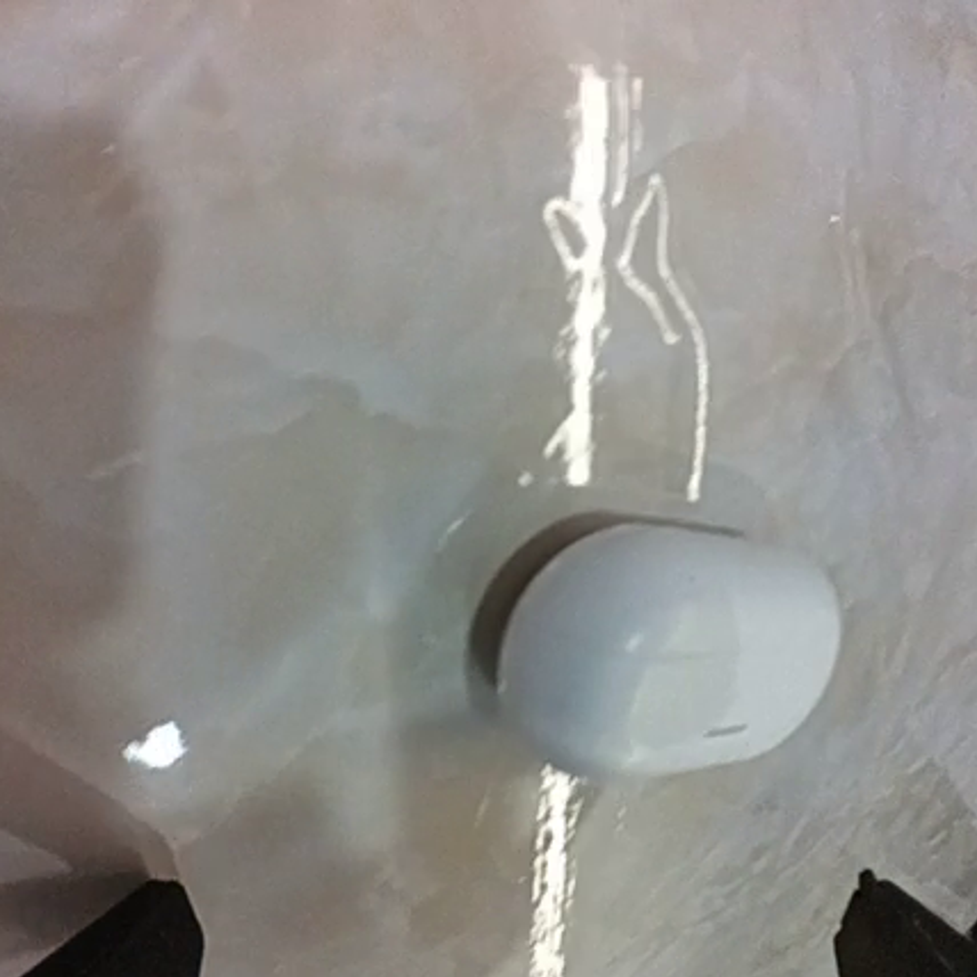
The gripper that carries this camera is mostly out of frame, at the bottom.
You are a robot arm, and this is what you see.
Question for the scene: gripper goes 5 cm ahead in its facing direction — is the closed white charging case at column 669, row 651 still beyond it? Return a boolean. false
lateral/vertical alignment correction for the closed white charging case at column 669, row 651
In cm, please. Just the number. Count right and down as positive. +2.0, -3.0
